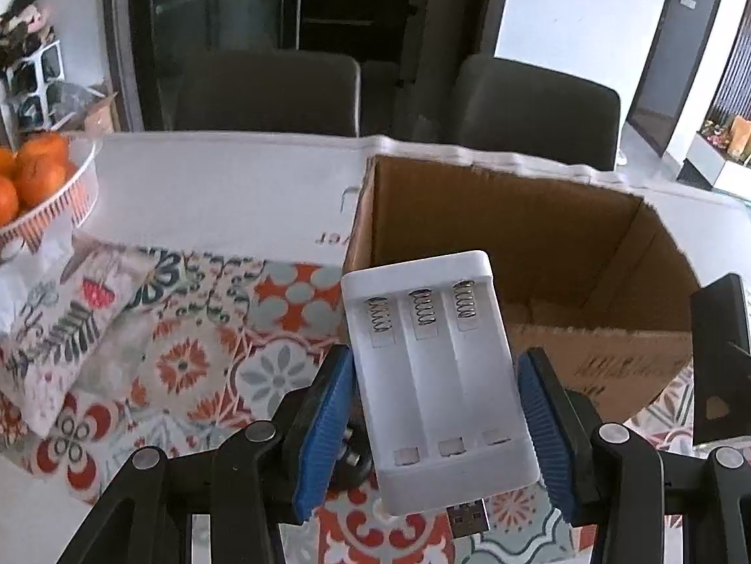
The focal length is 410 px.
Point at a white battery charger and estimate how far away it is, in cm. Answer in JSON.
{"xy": [435, 369], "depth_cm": 11.8}
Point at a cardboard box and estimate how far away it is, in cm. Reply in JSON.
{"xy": [597, 285], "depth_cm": 38.5}
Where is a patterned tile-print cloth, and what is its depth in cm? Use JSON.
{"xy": [203, 354], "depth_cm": 31.3}
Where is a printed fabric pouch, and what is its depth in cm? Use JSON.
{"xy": [112, 282], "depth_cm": 29.8}
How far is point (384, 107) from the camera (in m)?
2.454
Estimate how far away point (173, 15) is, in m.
1.181
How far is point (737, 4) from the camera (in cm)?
172.4
